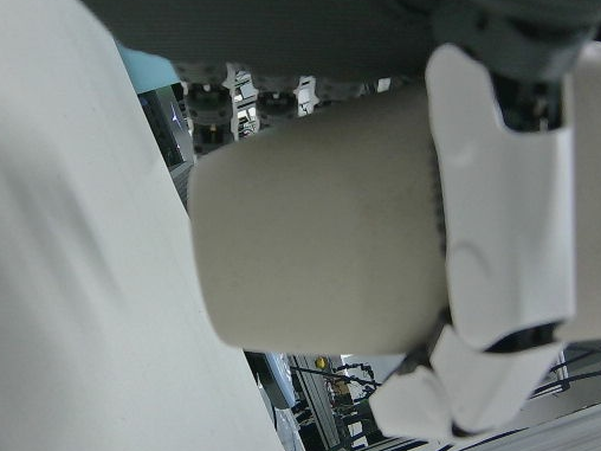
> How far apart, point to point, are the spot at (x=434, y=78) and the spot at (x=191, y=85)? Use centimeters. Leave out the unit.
9.4
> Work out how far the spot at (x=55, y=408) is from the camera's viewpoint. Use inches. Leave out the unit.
7.7
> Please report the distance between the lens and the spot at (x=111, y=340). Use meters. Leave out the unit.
0.265
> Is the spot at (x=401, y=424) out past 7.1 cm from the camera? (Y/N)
Y
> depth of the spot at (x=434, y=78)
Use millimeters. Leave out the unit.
78
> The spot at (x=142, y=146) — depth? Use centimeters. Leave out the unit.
45.7
